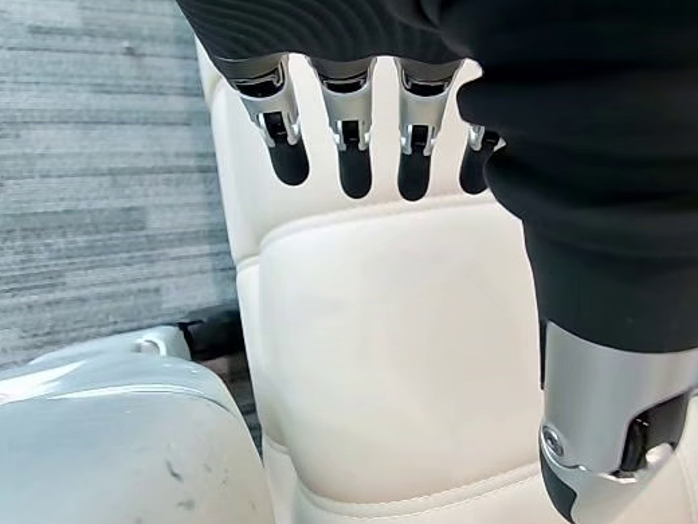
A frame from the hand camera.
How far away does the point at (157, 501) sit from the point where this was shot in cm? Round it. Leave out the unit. 17
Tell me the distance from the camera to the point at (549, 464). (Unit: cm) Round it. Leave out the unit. 7
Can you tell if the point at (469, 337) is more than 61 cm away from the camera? No.
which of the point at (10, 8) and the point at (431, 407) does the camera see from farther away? point at (10, 8)
